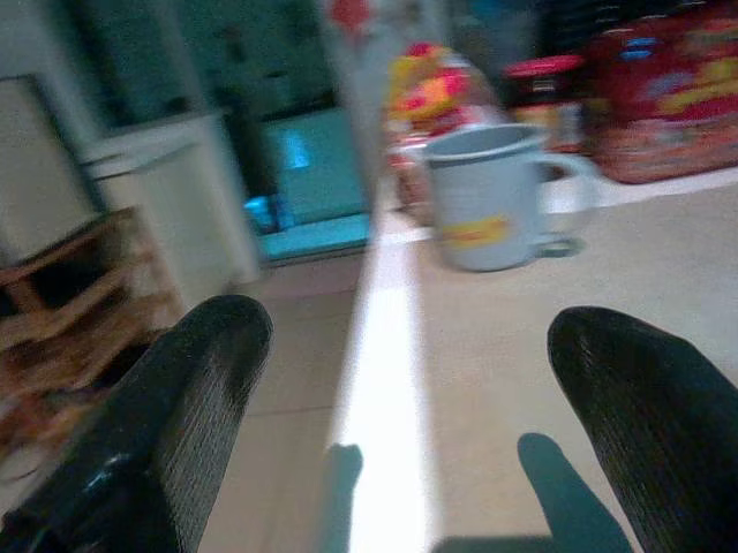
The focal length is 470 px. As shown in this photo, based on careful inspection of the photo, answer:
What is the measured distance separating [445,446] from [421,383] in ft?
0.142

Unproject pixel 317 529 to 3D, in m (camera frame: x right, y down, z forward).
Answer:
(-0.020, 0.093, 0.171)

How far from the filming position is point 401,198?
44.0 cm

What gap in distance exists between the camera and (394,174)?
426mm

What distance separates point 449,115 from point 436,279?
16.3 cm

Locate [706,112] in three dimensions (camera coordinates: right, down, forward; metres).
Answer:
(0.272, -0.133, 0.379)

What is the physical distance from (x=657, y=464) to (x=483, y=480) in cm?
11.6

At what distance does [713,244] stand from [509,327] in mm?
149

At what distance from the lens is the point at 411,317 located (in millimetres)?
291

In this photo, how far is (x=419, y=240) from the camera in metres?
0.402

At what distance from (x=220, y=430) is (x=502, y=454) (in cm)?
13.6

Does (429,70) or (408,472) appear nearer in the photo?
(408,472)

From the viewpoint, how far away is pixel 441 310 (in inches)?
11.42

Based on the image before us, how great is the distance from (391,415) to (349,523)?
0.055 meters

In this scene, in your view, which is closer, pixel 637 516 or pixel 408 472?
pixel 637 516

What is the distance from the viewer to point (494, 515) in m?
0.160

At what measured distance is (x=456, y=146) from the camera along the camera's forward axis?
35.5 cm

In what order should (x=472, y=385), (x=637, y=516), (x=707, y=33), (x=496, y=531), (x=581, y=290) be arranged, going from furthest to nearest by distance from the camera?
(x=707, y=33), (x=581, y=290), (x=472, y=385), (x=496, y=531), (x=637, y=516)

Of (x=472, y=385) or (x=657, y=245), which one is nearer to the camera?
(x=472, y=385)

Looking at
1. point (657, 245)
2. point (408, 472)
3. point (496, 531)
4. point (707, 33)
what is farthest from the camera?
point (707, 33)

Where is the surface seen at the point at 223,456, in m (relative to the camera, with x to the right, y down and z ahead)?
(-0.026, 0.031, 0.080)

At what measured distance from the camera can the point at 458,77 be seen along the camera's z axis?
0.393m

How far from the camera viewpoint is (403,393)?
22.8 centimetres
